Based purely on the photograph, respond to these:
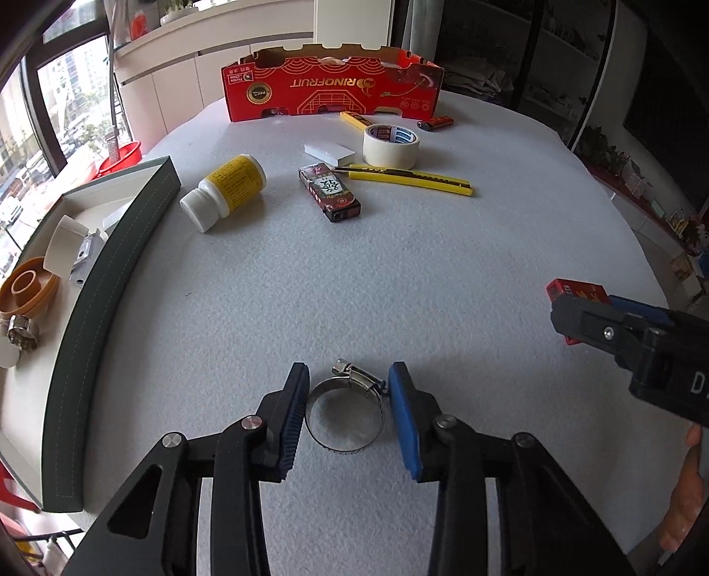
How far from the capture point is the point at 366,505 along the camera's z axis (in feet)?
0.320

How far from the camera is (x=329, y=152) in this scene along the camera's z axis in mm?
223

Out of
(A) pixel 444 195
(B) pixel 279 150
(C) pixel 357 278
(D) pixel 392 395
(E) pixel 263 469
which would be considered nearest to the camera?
(E) pixel 263 469

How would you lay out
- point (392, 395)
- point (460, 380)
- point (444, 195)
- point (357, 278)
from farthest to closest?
point (444, 195), point (357, 278), point (460, 380), point (392, 395)

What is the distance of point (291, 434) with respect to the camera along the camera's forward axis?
0.080m

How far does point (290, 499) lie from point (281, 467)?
0.176 feet

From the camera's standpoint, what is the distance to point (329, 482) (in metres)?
0.103

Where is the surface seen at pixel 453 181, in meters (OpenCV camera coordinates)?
(0.096, -0.109, 0.215)

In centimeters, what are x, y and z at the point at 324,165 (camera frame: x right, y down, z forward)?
(-2.0, -11.4, 20.7)

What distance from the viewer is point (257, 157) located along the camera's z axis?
23.7cm

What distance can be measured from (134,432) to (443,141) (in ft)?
1.309

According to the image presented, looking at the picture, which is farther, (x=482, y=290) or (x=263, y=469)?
(x=482, y=290)

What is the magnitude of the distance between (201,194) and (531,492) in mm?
222

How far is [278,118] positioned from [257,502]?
0.394 metres

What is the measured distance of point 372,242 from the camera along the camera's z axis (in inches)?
6.99

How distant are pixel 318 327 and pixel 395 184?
147mm

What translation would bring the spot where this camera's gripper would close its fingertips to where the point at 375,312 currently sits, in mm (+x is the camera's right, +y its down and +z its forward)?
(15, -29, 20)

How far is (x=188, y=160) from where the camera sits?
0.241 meters

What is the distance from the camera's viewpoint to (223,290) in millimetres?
153

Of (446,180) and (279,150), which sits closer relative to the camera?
(446,180)

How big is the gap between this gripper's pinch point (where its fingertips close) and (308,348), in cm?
2.4

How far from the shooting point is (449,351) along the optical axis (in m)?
0.139

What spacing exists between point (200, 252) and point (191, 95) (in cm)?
135.4

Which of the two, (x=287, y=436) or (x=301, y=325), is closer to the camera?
(x=287, y=436)

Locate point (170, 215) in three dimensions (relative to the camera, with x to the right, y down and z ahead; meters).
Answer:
(-0.153, -0.075, 0.190)

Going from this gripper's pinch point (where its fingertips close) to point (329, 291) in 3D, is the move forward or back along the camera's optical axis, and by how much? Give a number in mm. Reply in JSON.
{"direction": "forward", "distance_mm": 25}

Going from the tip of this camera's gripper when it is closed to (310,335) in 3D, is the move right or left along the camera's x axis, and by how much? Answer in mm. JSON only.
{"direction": "left", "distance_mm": 19}
